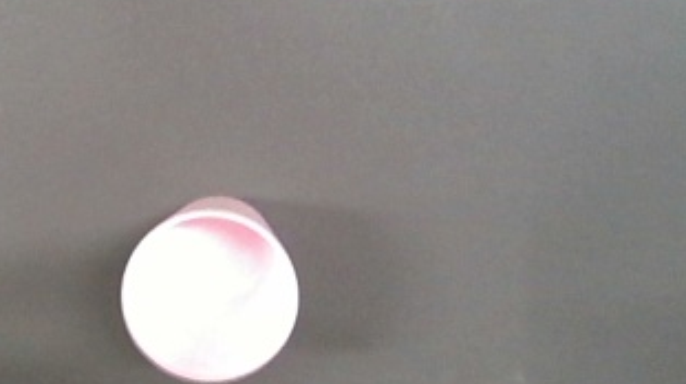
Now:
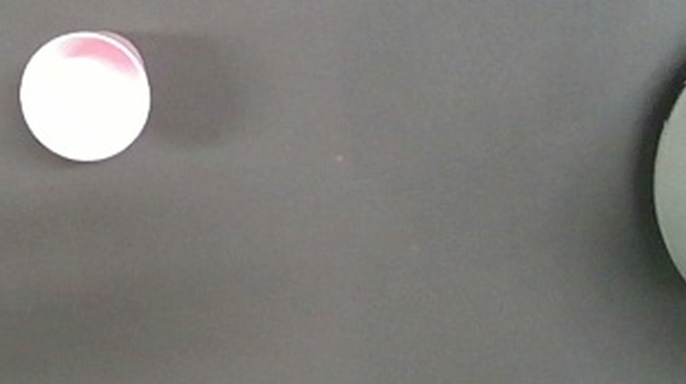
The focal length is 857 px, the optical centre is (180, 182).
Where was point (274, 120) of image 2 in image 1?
[438, 321]
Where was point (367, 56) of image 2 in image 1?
[567, 248]
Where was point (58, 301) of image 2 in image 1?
out of view
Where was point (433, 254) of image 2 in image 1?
out of view
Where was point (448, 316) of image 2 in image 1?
out of view
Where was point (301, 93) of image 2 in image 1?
[476, 290]
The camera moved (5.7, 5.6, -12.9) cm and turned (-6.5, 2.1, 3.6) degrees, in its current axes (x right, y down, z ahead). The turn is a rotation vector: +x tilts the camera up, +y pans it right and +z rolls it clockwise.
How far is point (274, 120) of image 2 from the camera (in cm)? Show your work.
Match in image 1: (438, 321)
Lens distortion: small
Corrected for the turn = (438, 321) rotated by (6.5, -2.1, -3.6) degrees = (407, 207)
Shift in x = 407 - 274 = 133 px
Pixels from centre = 407 - 180 = 227 px
Depth = (focal length × move right - pixels from centre × move ahead) / shift = (857 × 5.7 - 227 × (-12.9)) / 133 = (4884.9 - (-2928.3)) / 133 = 7813.2 / 133 = 58.7 cm
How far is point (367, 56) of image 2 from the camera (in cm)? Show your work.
Match in image 1: (567, 248)
Lens distortion: small
Corrected for the turn = (567, 248) rotated by (6.5, -2.1, -3.6) degrees = (530, 127)
Shift in x = 530 - 367 = 163 px
Pixels from centre = 530 - 180 = 350 px
Depth = (focal length × move right - pixels from centre × move ahead) / shift = (857 × 5.7 - 350 × (-12.9)) / 163 = (4884.9 - (-4515)) / 163 = 9399.9 / 163 = 57.7 cm
